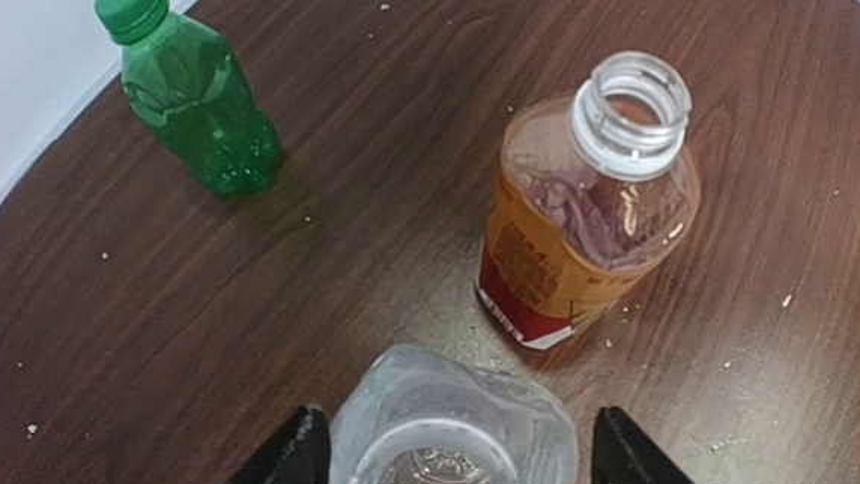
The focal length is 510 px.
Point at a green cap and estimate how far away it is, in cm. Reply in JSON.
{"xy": [130, 5], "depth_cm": 17.5}
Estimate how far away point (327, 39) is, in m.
0.369
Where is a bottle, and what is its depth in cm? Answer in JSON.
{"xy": [597, 185], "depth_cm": 13.4}
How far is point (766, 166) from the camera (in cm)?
31.1
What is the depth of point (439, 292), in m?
0.279
